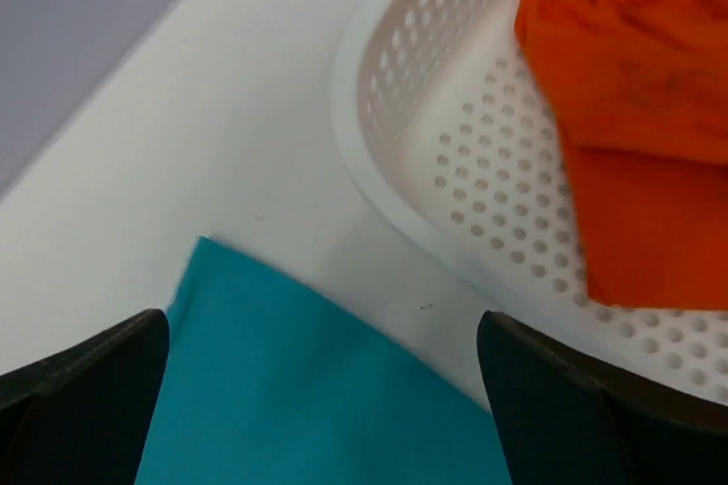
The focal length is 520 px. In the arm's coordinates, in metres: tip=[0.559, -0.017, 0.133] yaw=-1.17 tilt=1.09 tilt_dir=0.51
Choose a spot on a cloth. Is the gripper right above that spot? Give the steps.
Cloth: pixel (630, 28)
Going straight down, the gripper lands at: (361, 335)
Error right in the image ≈ 0.136 m
Error up in the image ≈ 0.144 m
Image right, in the arm's axes = (cos(yaw), sin(yaw)) = (cos(-1.17), sin(-1.17)) = (0.390, -0.921)
Image up, in the arm's axes = (-sin(yaw), cos(yaw)) = (0.921, 0.390)
Move = error right × image right + error up × image up = 0.136 × (0.390, -0.921) + 0.144 × (0.921, 0.390) = (0.186, -0.069) m
New position = tip + move = (0.559, -0.017) + (0.186, -0.069) = (0.745, -0.086) m
Distance to move = √(0.186² + (-0.069)²) = 0.198 m
Lined up (within 0.02 m)? 0.198 ≥ 0.02, so no
